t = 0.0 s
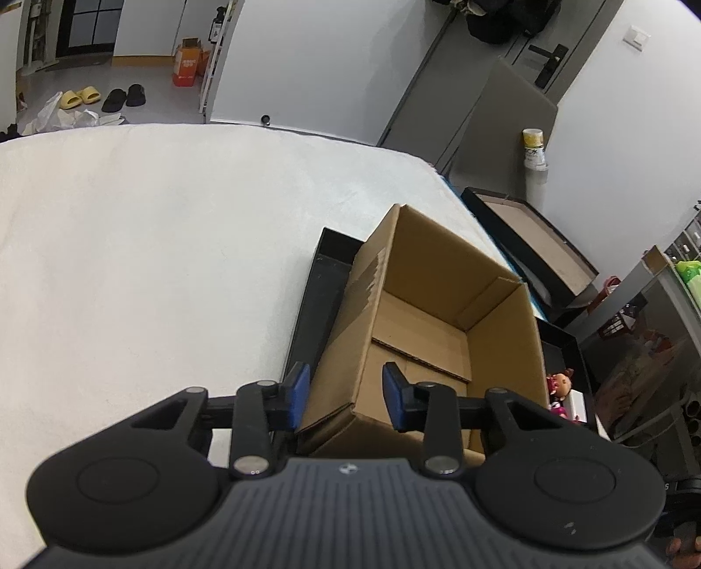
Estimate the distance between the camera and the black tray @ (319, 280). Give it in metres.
Somewhere near 0.325 m.
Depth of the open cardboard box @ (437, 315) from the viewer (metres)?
About 0.336 m from the camera.
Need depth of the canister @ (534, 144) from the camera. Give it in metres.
About 0.774 m from the camera.
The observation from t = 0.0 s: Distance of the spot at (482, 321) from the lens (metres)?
The depth is 0.306 m.
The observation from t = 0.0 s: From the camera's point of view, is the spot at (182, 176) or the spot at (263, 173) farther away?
That would be the spot at (263, 173).
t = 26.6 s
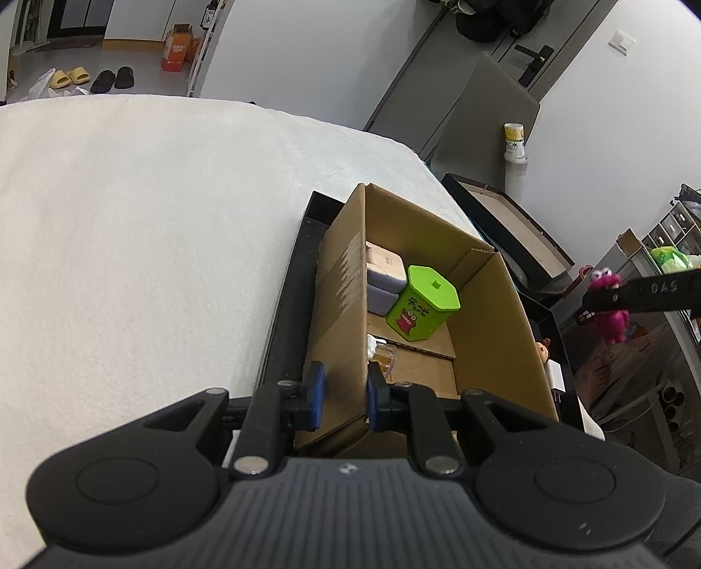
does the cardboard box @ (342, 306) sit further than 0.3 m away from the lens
No.
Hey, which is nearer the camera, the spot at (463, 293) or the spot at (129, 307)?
The spot at (129, 307) is closest.
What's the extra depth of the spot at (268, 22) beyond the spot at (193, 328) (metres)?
0.770 m farther.
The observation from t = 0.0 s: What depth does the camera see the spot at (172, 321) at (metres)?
0.240 m, roughly.
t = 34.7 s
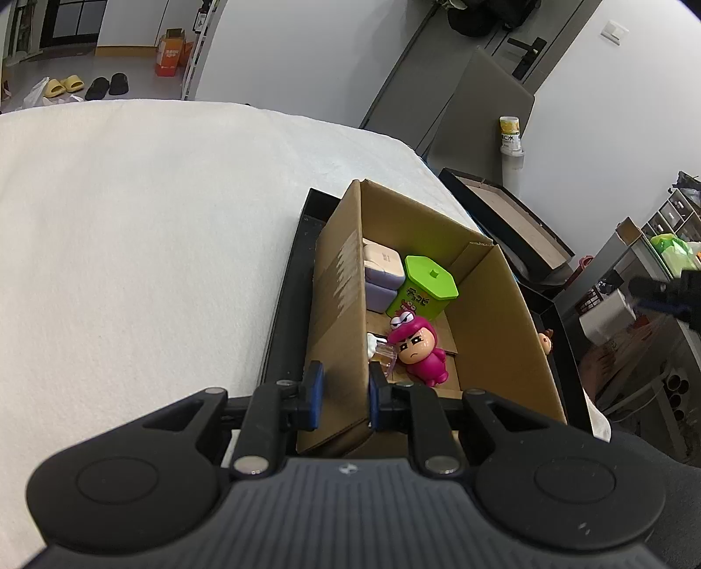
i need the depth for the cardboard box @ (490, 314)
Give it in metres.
It's 0.272 m away.
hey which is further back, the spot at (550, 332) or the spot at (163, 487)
The spot at (550, 332).
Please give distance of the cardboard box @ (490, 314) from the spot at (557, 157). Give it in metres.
That's roughly 0.924 m.
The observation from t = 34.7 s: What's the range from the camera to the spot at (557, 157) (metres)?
Estimated at 0.842 m.
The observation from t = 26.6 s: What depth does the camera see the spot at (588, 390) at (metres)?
Maybe 0.567 m.
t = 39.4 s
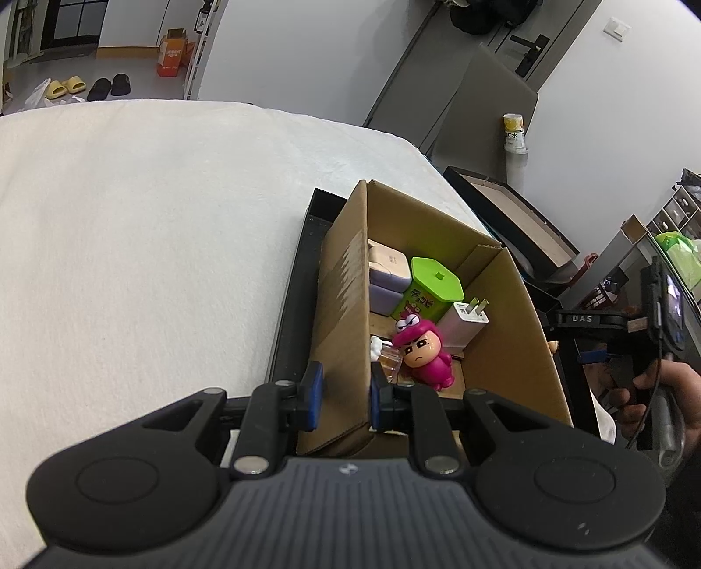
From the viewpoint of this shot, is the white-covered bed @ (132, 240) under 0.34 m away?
Yes.
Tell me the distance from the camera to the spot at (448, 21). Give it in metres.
1.069 m from the camera.
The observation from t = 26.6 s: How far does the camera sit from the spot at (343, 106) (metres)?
The spot at (343, 106) sits about 1.486 m away.
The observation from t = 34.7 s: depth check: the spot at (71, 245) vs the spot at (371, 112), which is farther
The more distant is the spot at (371, 112).
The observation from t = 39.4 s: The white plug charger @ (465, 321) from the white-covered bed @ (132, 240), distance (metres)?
Looks like 0.292 m.
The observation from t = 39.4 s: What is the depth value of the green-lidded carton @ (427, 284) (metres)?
About 0.262 m from the camera.
